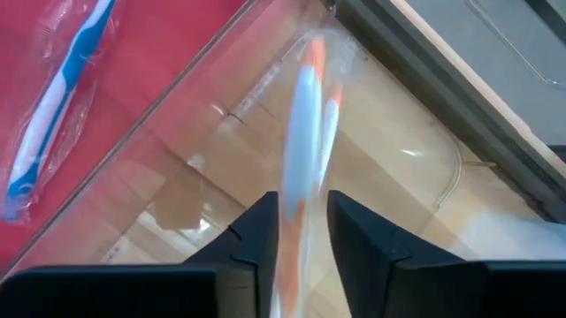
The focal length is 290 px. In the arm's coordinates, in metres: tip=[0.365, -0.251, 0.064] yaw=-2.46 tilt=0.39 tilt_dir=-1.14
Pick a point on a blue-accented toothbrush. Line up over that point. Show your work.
Blue-accented toothbrush: pixel (48, 116)
Spot straight below the gripper: (292, 192)
Offset right in the image ≈ -0.128 m
Offset up in the image ≈ 0.039 m
Image right, in the arm's axes = (cos(yaw), sin(yaw)) = (cos(-2.46), sin(-2.46)) = (-0.777, -0.630)
Image up, in the arm's axes = (-sin(yaw), cos(yaw)) = (0.630, -0.777)
Move = offset right · image right + offset up · image up = -0.128 · (-0.777, -0.630) + 0.039 · (0.630, -0.777) = (0.124, 0.050) m
Goal = tip + move = (0.365, -0.251) + (0.124, 0.050) = (0.489, -0.201) m
Distance to move = √(0.124² + 0.050²) = 0.134 m
Lined up to begin with (within 0.02 m)? 0.134 ≥ 0.02, so no
